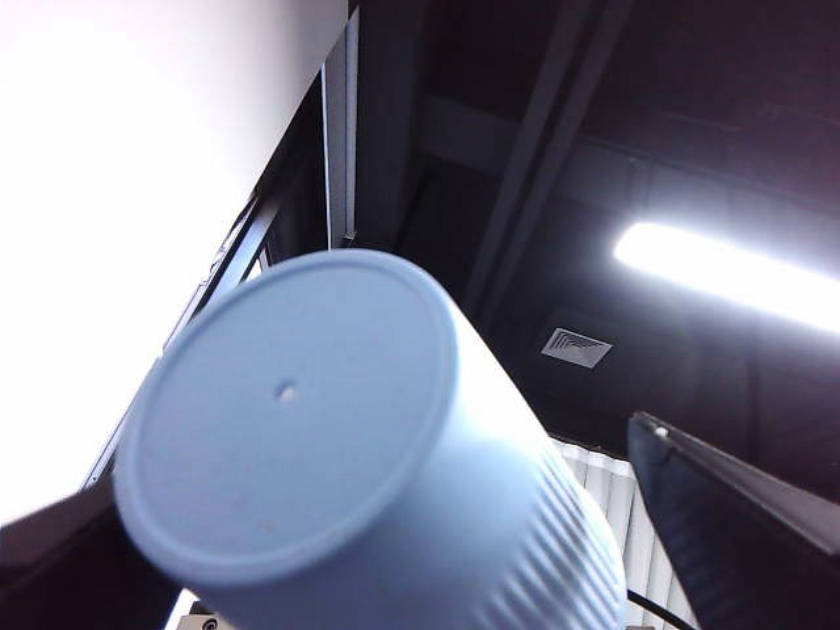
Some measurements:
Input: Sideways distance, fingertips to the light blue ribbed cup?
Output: 1.3 centimeters left
